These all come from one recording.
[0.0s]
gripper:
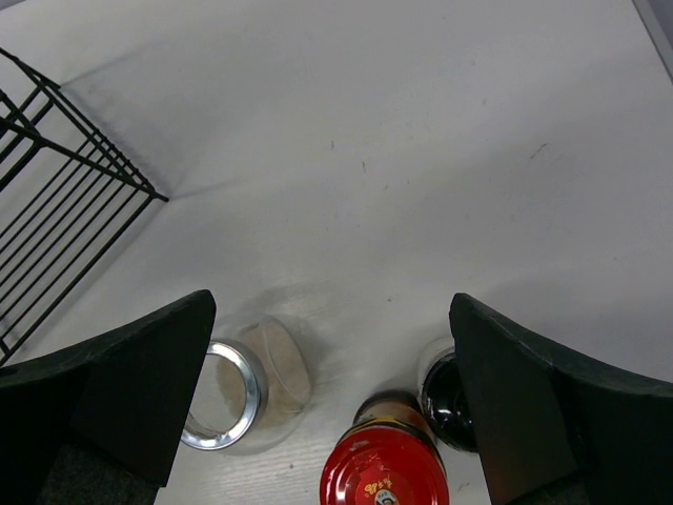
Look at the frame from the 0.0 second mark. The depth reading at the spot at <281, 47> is 401 mm.
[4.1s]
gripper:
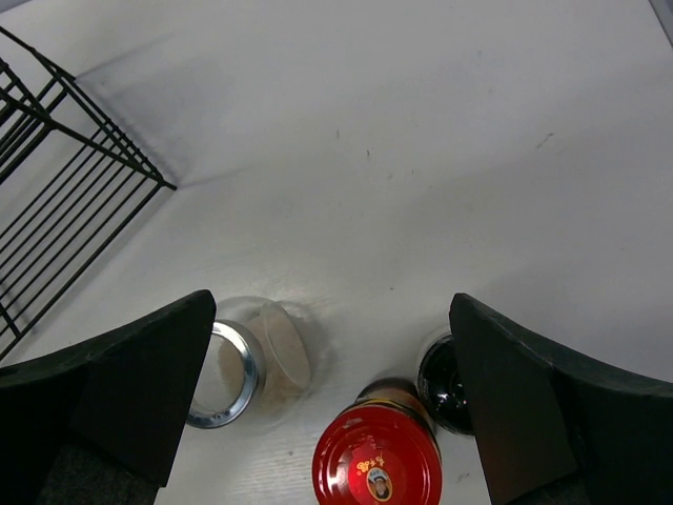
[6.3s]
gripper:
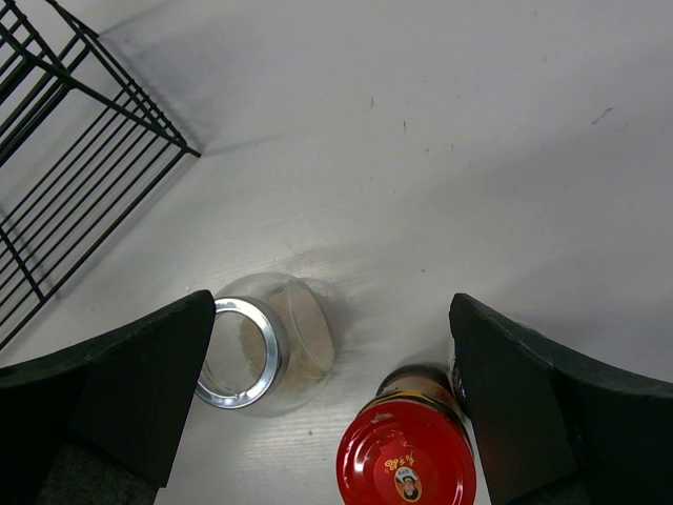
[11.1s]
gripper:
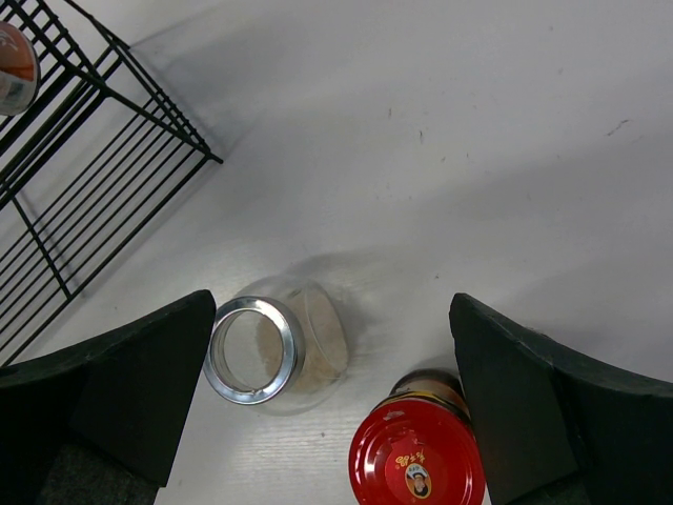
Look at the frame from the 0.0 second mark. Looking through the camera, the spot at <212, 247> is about 382 mm away.
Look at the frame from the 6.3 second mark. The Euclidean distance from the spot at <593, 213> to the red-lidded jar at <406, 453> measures 229 mm.
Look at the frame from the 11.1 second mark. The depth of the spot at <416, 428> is 198 mm.
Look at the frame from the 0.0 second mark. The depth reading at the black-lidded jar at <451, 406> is 226 mm.
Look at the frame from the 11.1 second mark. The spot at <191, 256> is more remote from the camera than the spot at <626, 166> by 87 mm.
